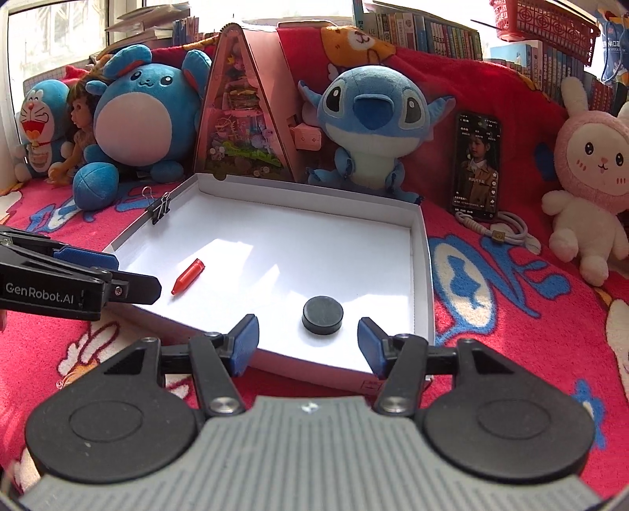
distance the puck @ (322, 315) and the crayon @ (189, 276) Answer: 12.7cm
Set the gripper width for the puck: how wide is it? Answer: 3.2cm
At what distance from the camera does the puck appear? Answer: 23.0cm
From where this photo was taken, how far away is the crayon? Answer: 25.4cm
